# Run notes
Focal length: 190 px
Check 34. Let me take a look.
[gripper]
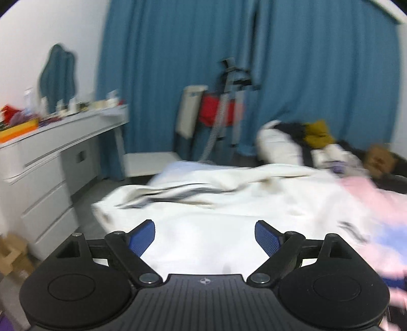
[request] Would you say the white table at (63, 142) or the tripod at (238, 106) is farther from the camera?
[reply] The tripod.
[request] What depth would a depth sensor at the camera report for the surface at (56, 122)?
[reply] 80 centimetres.
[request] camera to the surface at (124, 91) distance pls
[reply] 155 centimetres.
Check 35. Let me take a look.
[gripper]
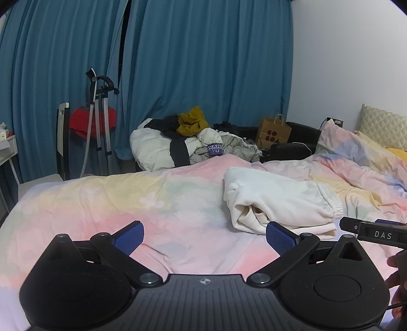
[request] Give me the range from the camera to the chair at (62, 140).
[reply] 101 centimetres.
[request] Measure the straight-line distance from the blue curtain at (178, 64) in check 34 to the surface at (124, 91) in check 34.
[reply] 57 centimetres.
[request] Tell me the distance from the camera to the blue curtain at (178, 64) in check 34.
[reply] 144 centimetres.
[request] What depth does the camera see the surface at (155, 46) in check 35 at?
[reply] 133 centimetres.
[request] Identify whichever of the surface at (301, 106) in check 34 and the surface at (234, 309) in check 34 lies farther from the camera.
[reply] The surface at (301, 106) in check 34.
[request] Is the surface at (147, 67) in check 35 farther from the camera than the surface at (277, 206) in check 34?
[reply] Yes.
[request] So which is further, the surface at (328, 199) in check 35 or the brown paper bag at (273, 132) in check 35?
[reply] The brown paper bag at (273, 132) in check 35.
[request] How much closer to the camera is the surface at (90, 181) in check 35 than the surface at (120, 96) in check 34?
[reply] 96 centimetres.
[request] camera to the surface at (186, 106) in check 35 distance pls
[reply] 164 centimetres.
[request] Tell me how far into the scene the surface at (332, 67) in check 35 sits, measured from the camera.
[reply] 132 centimetres.
